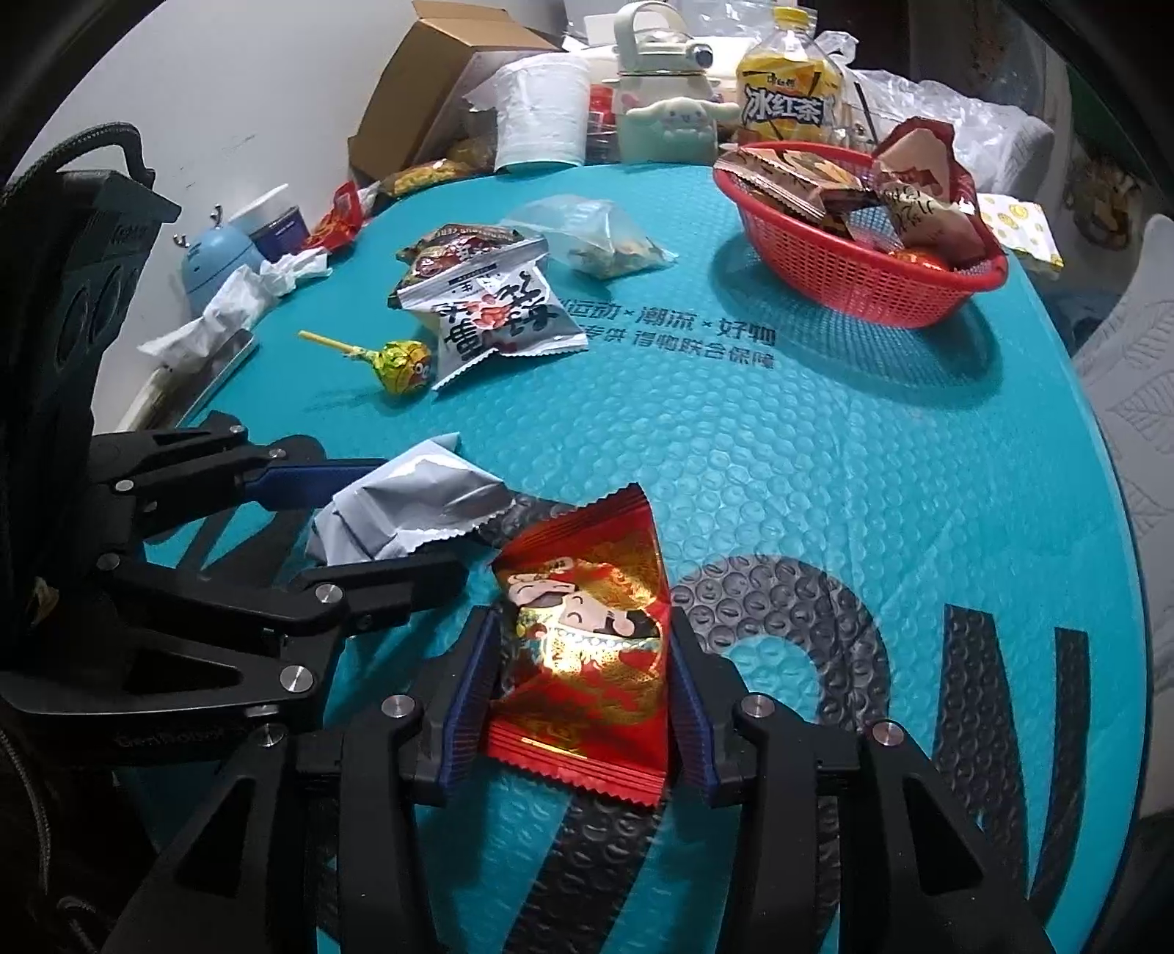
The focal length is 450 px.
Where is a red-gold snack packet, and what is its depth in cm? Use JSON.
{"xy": [580, 713], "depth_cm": 9.6}
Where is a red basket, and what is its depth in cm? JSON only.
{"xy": [845, 276], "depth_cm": 16.2}
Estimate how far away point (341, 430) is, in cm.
19.9
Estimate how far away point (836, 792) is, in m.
0.061
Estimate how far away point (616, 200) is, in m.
0.290
